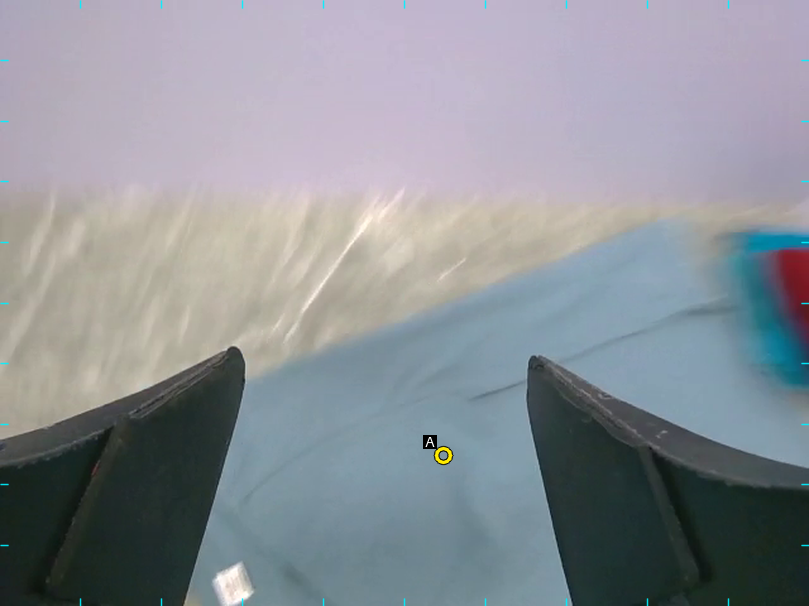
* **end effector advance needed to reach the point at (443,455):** 10.2 centimeters.
